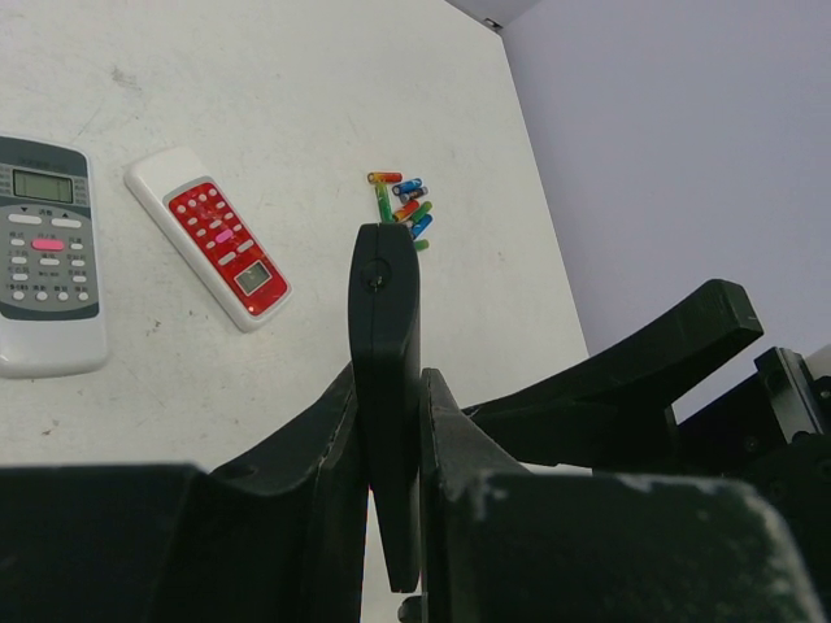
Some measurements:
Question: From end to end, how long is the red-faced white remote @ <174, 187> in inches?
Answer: Around 5.1 inches

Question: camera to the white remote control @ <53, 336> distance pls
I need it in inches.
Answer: Around 10.5 inches

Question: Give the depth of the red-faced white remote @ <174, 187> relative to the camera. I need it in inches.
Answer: Around 13.3 inches

